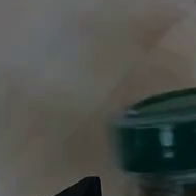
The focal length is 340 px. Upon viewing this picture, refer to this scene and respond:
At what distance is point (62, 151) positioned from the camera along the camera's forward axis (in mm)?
121

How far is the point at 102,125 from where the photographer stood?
0.119 m

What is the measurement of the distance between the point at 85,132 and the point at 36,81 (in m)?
0.023

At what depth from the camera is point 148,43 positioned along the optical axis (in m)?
0.114

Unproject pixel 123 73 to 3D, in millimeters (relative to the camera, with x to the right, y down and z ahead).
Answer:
(9, -8, 116)

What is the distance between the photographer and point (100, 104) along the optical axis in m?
0.118

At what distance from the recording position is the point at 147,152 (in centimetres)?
8.1

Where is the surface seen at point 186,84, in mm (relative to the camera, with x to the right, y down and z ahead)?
(30, -5, 114)

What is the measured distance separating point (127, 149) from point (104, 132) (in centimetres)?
3.4

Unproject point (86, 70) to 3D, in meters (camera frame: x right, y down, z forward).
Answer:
(-0.003, -0.009, 0.117)

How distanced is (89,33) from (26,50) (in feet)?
0.070

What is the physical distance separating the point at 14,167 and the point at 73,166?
2.0 centimetres

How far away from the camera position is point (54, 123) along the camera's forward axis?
0.394 ft

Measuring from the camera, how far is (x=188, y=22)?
0.112 metres

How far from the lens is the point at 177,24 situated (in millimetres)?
112

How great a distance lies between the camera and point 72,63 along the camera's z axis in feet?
0.384

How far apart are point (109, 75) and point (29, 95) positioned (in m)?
0.028
